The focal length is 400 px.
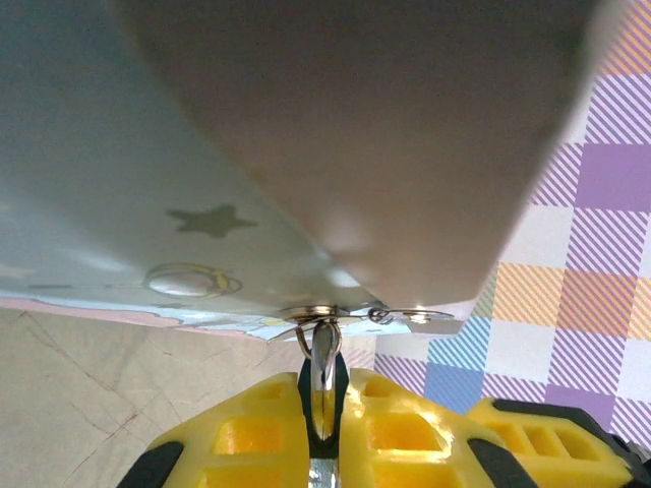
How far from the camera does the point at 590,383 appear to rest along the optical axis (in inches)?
22.52

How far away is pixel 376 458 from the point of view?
58mm

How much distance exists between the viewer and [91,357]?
0.115 m

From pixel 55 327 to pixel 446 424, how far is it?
98 mm

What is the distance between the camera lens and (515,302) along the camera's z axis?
23.32 inches

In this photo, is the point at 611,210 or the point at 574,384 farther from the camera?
the point at 574,384

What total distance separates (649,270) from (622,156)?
0.159 m

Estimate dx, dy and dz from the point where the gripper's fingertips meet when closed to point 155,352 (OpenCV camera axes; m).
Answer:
(-0.059, 0.003, 0.048)

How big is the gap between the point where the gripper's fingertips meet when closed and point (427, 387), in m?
0.617

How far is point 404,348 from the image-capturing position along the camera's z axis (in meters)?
0.655

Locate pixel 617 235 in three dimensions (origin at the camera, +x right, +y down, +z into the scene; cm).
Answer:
(40.7, -1.4, 53.9)

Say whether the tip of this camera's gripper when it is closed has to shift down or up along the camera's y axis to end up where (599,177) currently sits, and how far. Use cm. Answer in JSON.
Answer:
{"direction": "up", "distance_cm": 12.8}

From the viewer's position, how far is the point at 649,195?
52.3cm

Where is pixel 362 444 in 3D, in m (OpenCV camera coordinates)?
(0.007, 0.031, 0.062)

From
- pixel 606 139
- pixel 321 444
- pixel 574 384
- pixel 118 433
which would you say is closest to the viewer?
pixel 321 444

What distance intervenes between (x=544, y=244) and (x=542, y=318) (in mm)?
110

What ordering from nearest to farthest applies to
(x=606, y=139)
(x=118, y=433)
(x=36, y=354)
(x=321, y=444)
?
(x=321, y=444) → (x=36, y=354) → (x=118, y=433) → (x=606, y=139)

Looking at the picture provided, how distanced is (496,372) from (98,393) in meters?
0.618

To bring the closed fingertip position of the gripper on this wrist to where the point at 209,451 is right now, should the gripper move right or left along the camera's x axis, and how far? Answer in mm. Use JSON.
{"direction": "left", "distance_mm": 17}

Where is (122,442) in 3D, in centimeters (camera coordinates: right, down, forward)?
(-6.5, 6.5, 13.1)

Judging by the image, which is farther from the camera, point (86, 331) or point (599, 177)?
point (599, 177)

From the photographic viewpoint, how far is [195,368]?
166 millimetres

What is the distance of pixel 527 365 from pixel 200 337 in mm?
580

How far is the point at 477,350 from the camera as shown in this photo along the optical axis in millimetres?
618

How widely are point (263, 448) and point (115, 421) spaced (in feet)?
0.268

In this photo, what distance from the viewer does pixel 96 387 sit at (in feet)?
0.389
